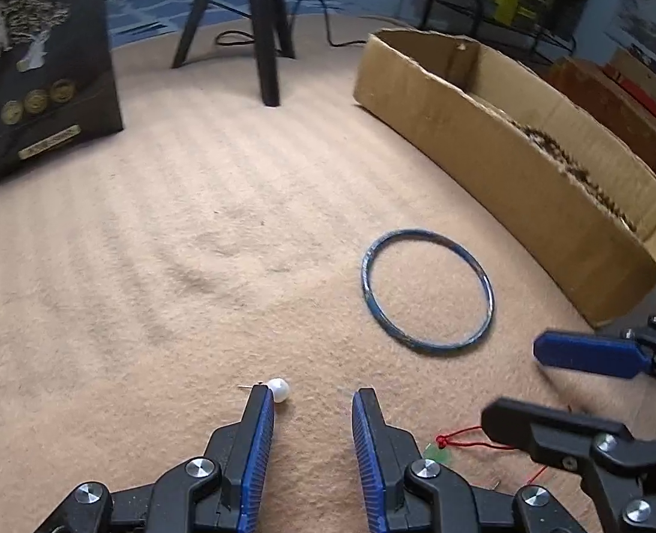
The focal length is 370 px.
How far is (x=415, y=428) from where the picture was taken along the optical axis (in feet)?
0.43

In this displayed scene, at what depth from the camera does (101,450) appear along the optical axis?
103mm

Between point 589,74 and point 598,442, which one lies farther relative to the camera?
point 589,74

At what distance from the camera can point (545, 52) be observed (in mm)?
2376

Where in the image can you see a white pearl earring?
[279,389]

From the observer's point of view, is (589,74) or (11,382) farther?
(589,74)

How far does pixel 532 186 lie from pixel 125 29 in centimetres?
59.2

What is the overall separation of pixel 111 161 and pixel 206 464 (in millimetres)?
204

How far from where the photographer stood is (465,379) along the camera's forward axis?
14.8 cm

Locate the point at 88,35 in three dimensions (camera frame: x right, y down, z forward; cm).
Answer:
(-14.7, -15.3, 16.4)

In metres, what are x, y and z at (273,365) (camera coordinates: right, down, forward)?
(-0.021, 0.038, 0.138)

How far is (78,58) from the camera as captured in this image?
169mm

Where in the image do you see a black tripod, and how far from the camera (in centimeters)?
(264,34), 24.9 centimeters

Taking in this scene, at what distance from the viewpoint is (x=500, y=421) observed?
10.9cm

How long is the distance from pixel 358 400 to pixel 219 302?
0.243ft

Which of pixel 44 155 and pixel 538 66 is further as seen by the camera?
pixel 538 66

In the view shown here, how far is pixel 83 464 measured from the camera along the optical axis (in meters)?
0.10

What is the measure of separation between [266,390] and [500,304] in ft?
0.43

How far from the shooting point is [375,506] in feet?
0.23
